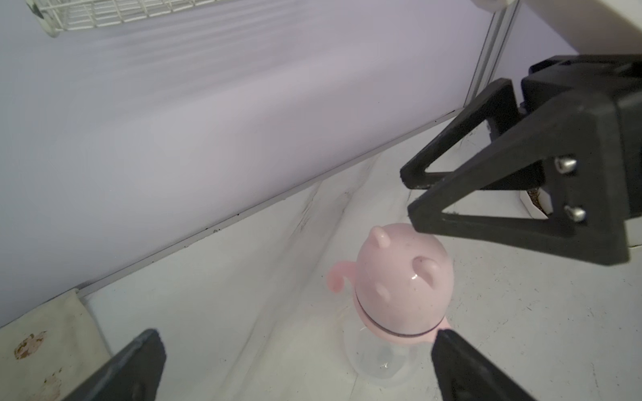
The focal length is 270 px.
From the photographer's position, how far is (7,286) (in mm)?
330

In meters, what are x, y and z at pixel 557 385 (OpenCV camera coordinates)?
(0.236, 0.173, 0.297)

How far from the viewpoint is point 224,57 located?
1.078 feet

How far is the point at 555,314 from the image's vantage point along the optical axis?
344mm

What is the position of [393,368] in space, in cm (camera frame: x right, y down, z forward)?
(7.7, 16.9, 30.7)

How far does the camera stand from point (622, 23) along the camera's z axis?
108 millimetres

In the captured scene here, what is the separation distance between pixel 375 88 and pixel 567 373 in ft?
1.431

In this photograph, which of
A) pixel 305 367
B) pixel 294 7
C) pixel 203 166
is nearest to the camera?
pixel 305 367

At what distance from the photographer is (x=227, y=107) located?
1.199ft

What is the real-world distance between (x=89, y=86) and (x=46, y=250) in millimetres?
218

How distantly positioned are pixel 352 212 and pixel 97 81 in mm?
370

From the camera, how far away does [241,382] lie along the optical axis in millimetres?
298

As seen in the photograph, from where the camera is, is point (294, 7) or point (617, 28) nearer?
point (617, 28)

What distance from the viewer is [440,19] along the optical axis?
496 millimetres

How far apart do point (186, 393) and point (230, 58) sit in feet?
1.205

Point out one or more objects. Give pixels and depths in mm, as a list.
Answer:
- bottle (403, 283): 181 mm

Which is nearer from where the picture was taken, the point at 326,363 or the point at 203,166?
the point at 326,363

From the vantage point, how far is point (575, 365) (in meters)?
0.309
